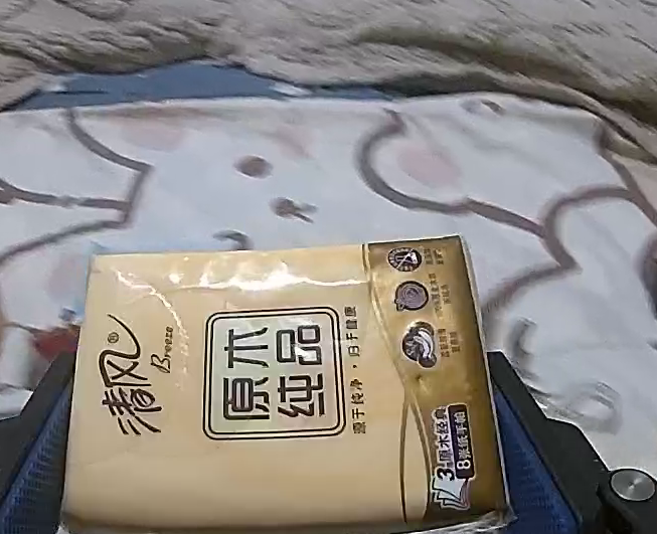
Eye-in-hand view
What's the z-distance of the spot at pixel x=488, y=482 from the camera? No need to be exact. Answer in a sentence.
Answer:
I'd estimate 9 cm.
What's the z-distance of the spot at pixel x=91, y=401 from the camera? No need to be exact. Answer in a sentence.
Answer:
I'd estimate 10 cm.
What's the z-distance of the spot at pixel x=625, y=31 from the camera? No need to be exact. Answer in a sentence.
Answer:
I'd estimate 43 cm.
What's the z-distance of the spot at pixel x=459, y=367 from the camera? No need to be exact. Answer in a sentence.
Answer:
I'd estimate 10 cm.
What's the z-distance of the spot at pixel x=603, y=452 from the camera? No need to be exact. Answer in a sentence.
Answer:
I'd estimate 25 cm.
